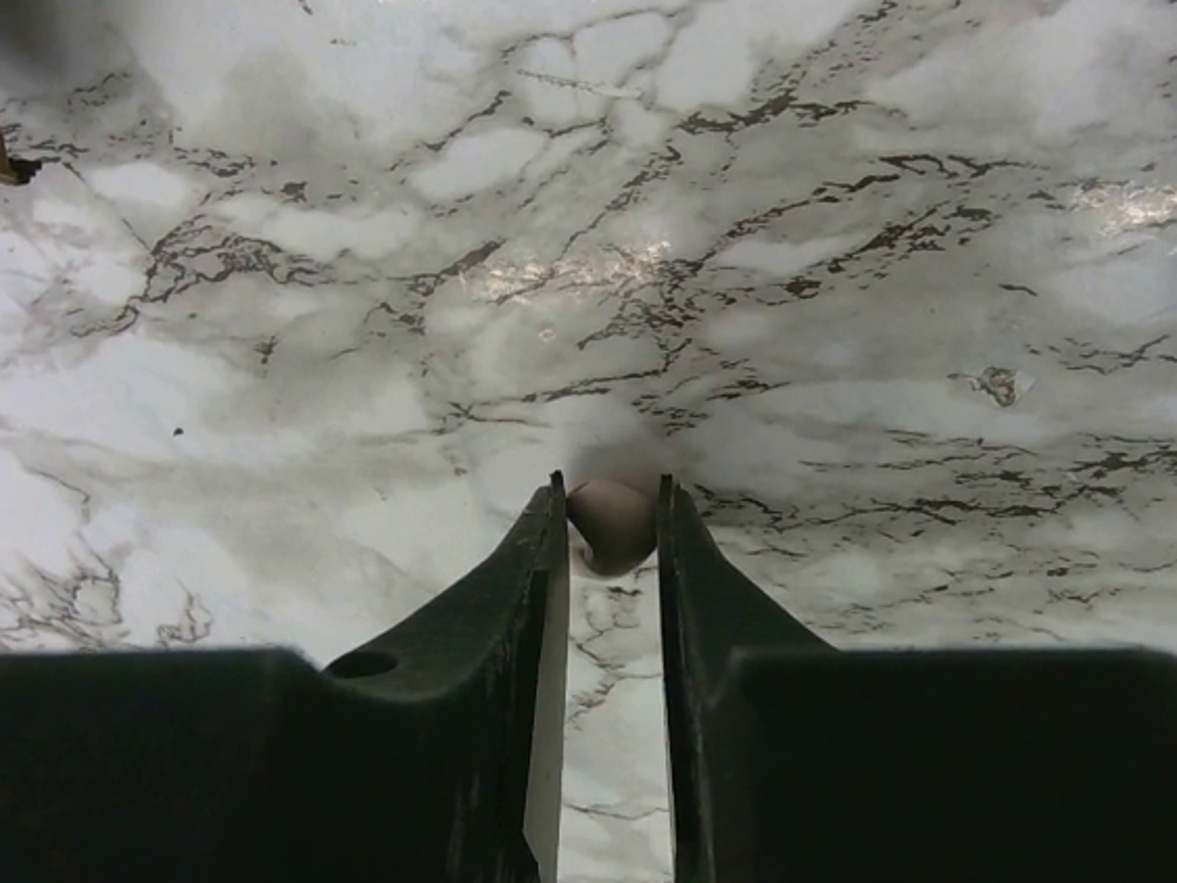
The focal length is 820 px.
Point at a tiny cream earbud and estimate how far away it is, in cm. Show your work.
Location: (612, 514)
Edge pixels: (611, 481), (611, 577)
Span in the image = 577 − 481 = 96 px
True span ≈ 1.8 cm
Distance = focal length × true span ÷ span in the image = 820 × 1.8 ÷ 96 = 15.4 cm
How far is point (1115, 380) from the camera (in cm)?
11.8
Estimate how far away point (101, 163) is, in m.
0.146
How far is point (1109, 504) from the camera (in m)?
0.129
